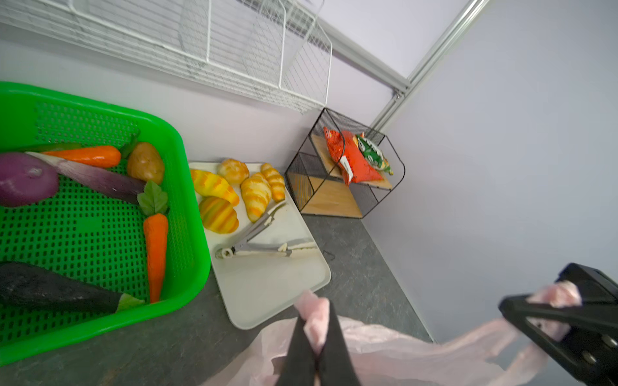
(1) Which has the lower depth value, the spot at (382,295) or the spot at (224,349)?
Solution: spot at (224,349)
(2) If you measured straight from the spot at (224,349) to the spot at (322,223) with a ruler, what would you get in m? Just the number.
Solution: 0.399
(3) I need to know which of the spot at (358,280) and the spot at (320,307) is farther from the camera.
Solution: spot at (358,280)
